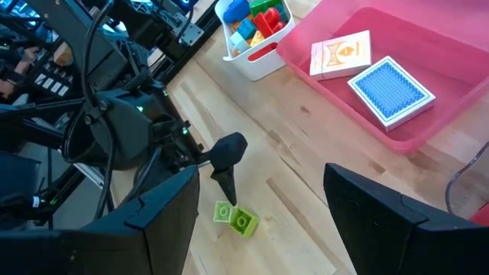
Prompt: The blue block near (x=247, y=27) or the pink tray near (x=426, y=31): which one is nearer the camera?
Response: The pink tray.

Prompt: Ignore everything else; how wide is the blue square near (x=391, y=91) (mm)?
Response: 56 mm.

Prompt: Compare the depth of the green block near (x=243, y=222) and the blue square near (x=391, y=91); which is closer to the camera?
Response: The blue square.

